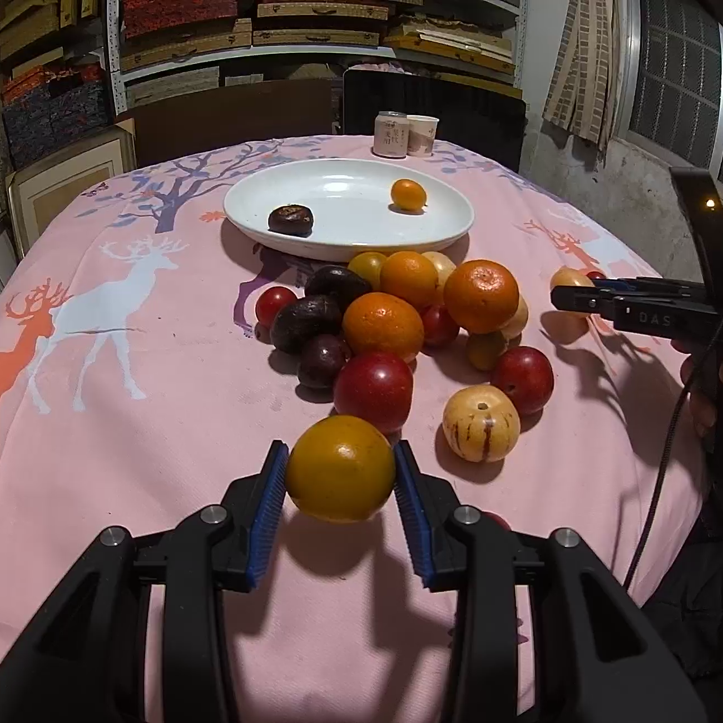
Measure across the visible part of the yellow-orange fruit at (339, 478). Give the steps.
Real span: about 3.5 cm
Edges: (330, 522), (353, 416)
Span in the image = sqrt((353 - 330)^2 + (522 - 416)^2) = 108 px
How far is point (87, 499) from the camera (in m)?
0.131
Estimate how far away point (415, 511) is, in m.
0.077
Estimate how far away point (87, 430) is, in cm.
16.0
